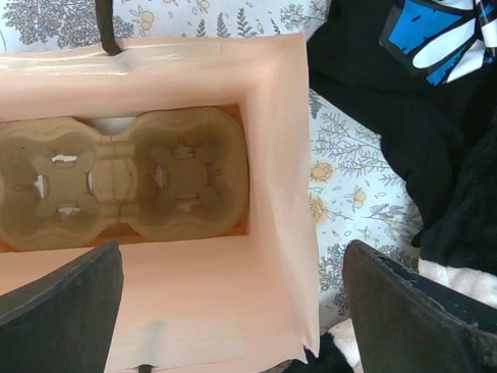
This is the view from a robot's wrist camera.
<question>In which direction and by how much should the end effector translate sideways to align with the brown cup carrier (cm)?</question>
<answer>14.3 left</answer>
